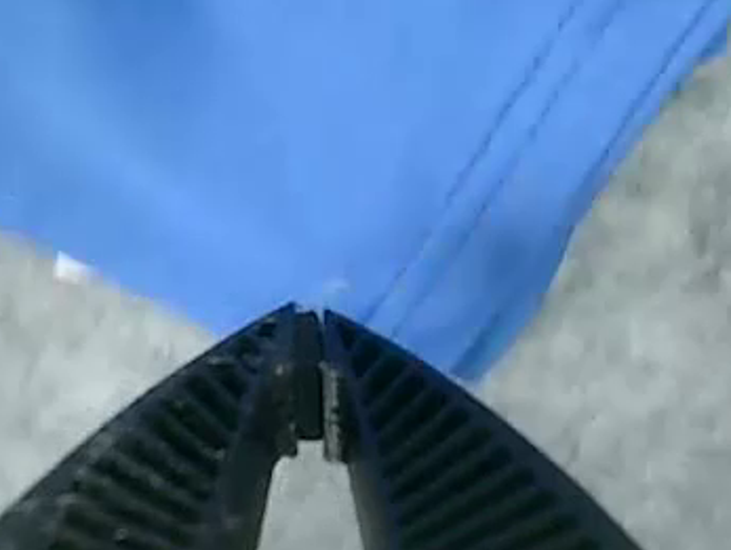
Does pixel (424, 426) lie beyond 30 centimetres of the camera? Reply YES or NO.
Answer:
NO
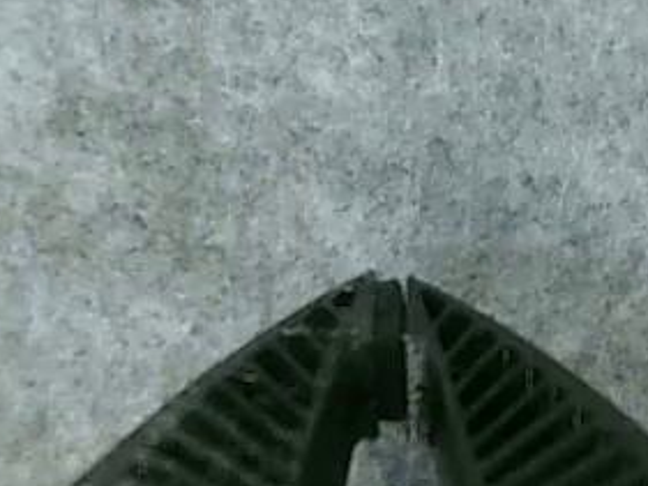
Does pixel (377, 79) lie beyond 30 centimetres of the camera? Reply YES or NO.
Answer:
NO
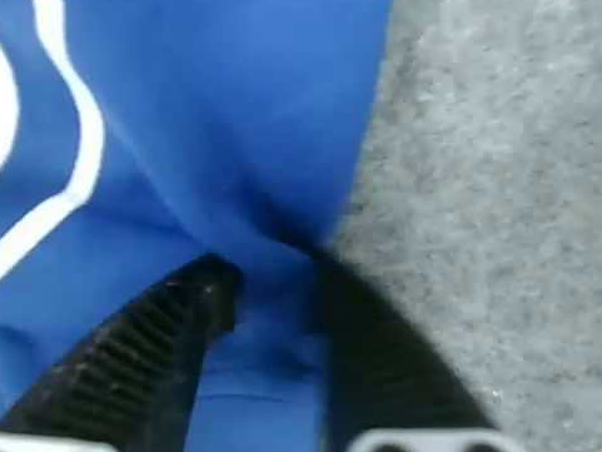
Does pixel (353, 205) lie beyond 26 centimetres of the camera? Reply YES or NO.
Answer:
NO
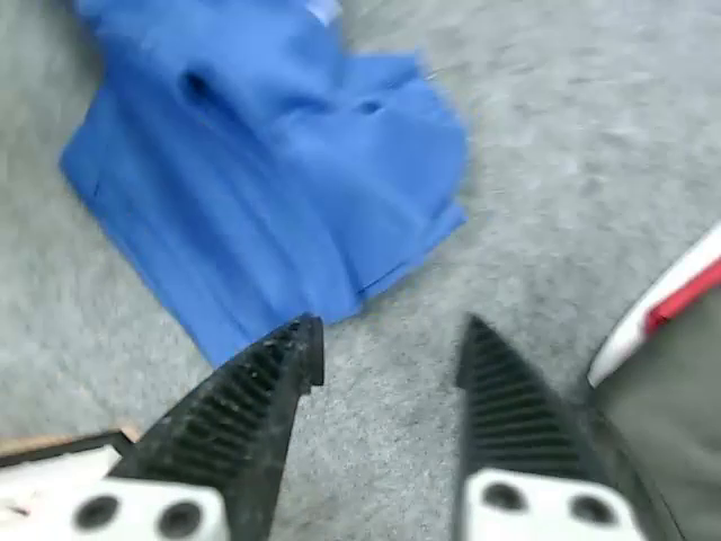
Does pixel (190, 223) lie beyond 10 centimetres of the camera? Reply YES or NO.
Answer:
YES
